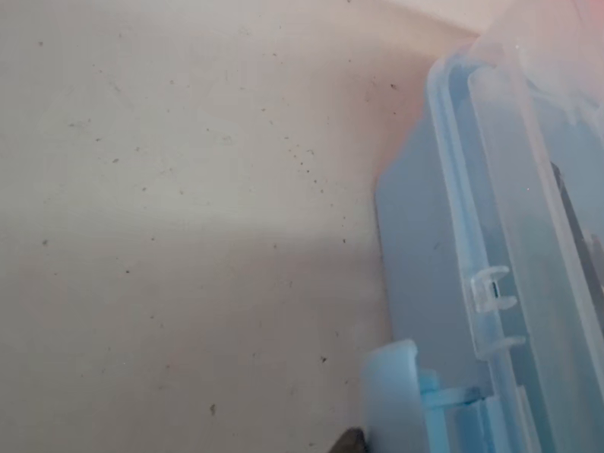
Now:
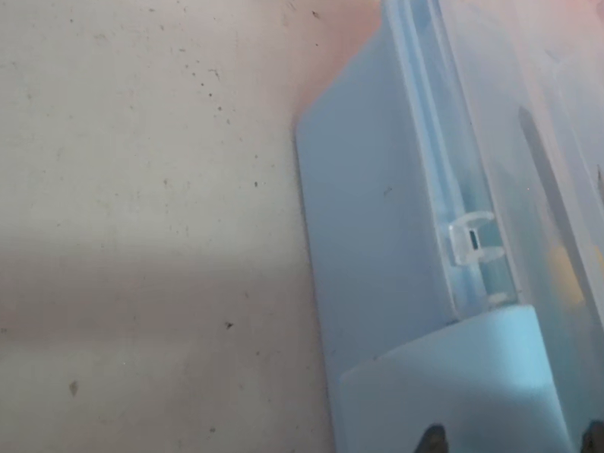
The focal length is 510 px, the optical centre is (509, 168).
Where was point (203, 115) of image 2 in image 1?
[303, 188]
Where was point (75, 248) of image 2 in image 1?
[213, 303]
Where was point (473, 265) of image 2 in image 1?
[494, 311]
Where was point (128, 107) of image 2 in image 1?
[248, 190]
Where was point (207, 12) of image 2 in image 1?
[305, 102]
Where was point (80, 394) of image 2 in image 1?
[219, 412]
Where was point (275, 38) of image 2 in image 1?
[359, 114]
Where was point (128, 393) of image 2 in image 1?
[250, 412]
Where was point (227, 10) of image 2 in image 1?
[320, 97]
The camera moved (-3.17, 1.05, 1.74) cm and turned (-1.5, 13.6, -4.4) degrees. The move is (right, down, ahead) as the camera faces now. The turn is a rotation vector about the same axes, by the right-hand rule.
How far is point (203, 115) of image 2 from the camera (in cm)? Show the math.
Match in image 1: (303, 188)
Lens distortion: small
Corrected for the turn = (303, 188) rotated by (1.5, -13.6, 4.4) degrees = (144, 153)
Parallax in x = 144 − 203 = -59 px
Pixels from centre = 144 − 509 = -365 px
Depth = (focal length × move right − pixels from centre × move ahead) ÷ parallax = (510 × (-3.17) − (-365) × 1.74) ÷ (-59) = (-1616.7 − (-635.1)) ÷ (-59) = -981.6 ÷ (-59) = 16.6 cm
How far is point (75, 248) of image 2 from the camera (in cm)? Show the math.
Match in image 1: (213, 303)
Lens distortion: small, but non-square pixels can throw off triangulation
Depth by eye ≈ 12.4 cm
